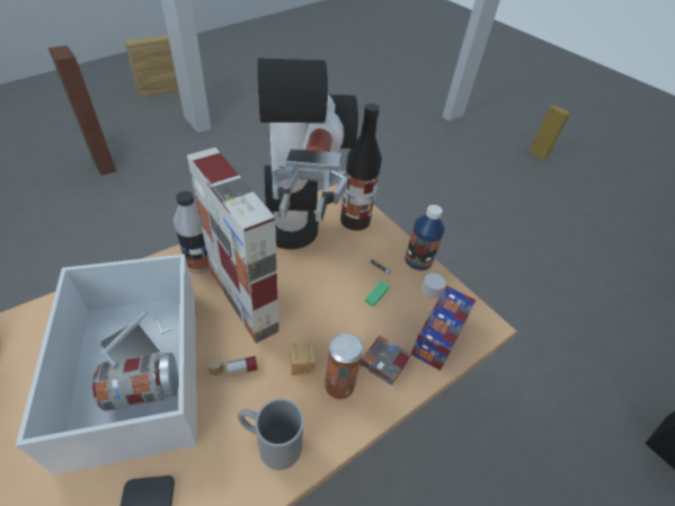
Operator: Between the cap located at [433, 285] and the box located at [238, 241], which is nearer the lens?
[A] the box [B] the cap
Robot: [A]
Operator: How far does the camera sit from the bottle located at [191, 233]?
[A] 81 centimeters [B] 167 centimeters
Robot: [A]
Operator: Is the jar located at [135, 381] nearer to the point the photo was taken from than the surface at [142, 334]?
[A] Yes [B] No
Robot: [A]
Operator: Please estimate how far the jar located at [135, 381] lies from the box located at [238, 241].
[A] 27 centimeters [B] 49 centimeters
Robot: [A]
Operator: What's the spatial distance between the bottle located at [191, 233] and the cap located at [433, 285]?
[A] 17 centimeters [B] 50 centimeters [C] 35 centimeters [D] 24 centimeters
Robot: [B]
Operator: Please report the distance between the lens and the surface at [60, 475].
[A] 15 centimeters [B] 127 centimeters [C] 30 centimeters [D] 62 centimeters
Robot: [D]
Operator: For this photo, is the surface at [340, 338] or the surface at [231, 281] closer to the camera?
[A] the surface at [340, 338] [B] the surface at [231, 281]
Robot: [A]
